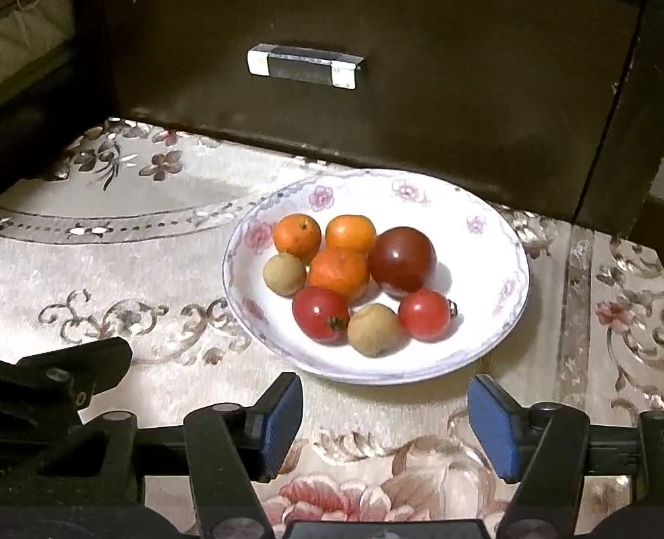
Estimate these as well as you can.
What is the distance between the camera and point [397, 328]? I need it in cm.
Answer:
26.0 cm.
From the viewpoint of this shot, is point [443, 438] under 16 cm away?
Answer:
No.
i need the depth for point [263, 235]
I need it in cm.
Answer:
32.0 cm.
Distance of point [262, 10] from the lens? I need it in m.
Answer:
0.343 m.
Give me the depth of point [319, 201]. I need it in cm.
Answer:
34.8 cm.
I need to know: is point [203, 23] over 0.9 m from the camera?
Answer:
No.
